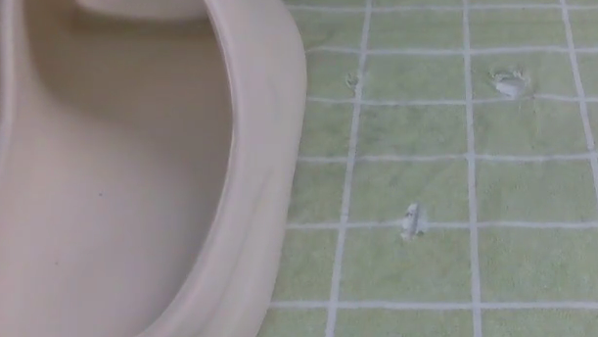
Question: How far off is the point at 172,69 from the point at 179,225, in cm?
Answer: Roughly 9 centimeters.

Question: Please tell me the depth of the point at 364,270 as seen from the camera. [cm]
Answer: Close to 31 centimeters.

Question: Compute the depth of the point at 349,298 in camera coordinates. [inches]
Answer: It's about 12 inches away.

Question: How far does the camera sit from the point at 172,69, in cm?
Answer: Approximately 38 centimeters.

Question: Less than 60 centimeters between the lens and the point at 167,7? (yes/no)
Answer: Yes

